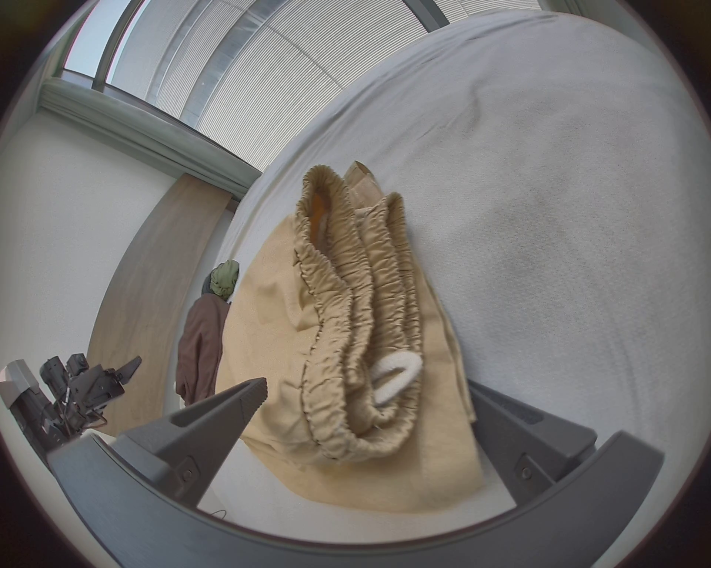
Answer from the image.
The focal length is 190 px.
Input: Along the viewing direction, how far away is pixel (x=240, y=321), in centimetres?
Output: approximately 18.4 centimetres
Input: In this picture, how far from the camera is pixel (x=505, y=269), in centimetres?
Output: approximately 7.8 centimetres
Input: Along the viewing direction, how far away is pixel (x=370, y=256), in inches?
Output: approximately 4.3 inches
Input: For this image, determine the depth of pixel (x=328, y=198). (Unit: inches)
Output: approximately 4.6 inches
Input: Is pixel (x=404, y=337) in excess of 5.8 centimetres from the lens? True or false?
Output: true
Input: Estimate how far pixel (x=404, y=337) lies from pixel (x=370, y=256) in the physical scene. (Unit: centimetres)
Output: approximately 4.8 centimetres
